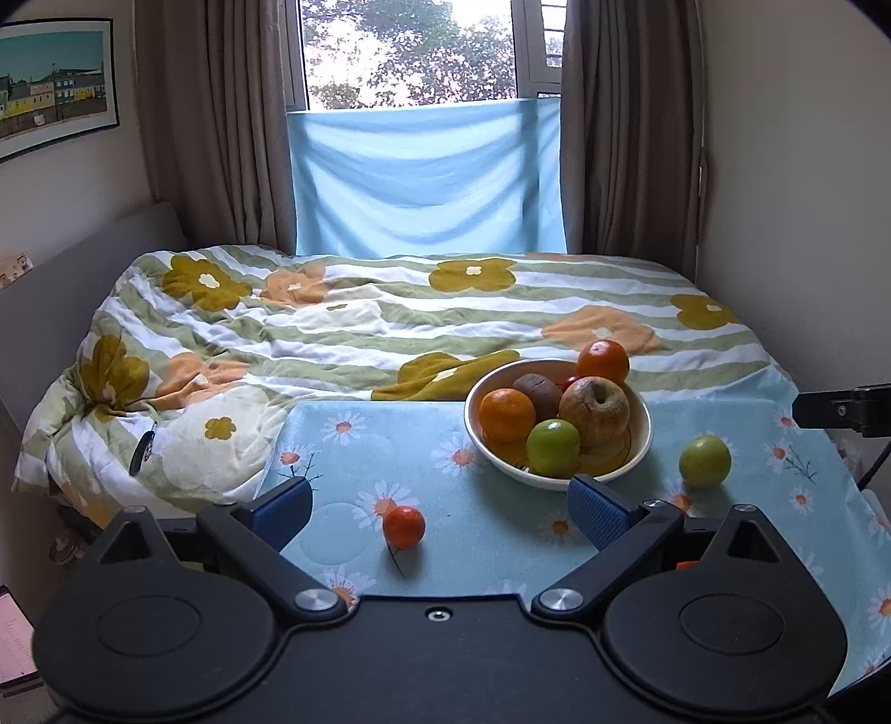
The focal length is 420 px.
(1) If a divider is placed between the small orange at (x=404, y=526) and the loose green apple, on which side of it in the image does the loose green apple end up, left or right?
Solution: right
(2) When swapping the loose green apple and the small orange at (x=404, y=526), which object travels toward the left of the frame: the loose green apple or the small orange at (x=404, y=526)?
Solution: the loose green apple
